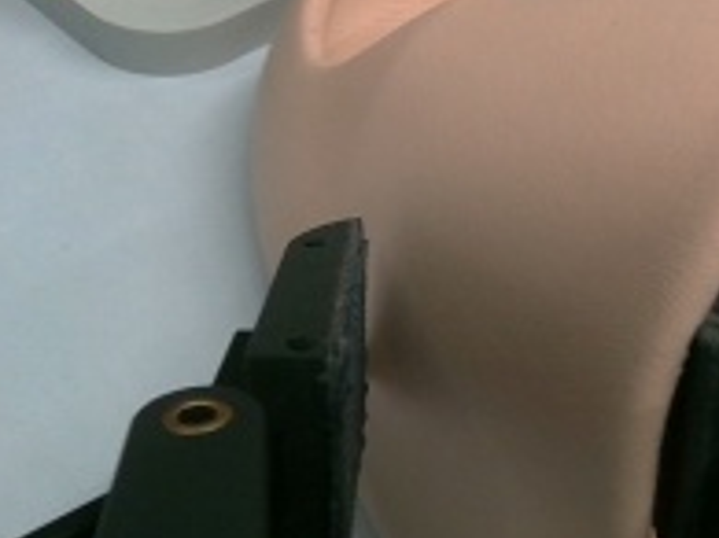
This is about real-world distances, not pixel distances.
<question>The spot at (403,444) is how far from the spot at (245,444)?</question>
<answer>A straight line from the spot at (245,444) to the spot at (403,444) would be 3.6 centimeters long.</answer>
<question>How far away from the viewer does the spot at (245,444) sit?</question>
<answer>The depth of the spot at (245,444) is 6.3 centimeters.</answer>
<question>The spot at (381,396) or the spot at (285,222): which one is nearer the camera?</question>
<answer>Comparing the spot at (381,396) with the spot at (285,222), the nearer to the camera is the spot at (381,396).</answer>
<question>Less than 8 centimeters from the camera: is that where the spot at (71,348) is?</question>
<answer>Nope</answer>
<question>How far from the camera would you say the spot at (422,149) is?</question>
<answer>The estimated depth of the spot at (422,149) from the camera is 9.4 centimeters.</answer>
<question>Not the pixel distance, the real one: how far is the spot at (71,348) from the spot at (422,149)?</question>
<answer>Taking depth into account, the spot at (71,348) and the spot at (422,149) are 7.8 centimeters apart.</answer>
<question>Ranking the spot at (326,5) and the spot at (403,444) by distance from the camera, which comes out farther?</question>
<answer>Ranking the spot at (326,5) and the spot at (403,444) by depth, the farther comes out as the spot at (326,5).</answer>
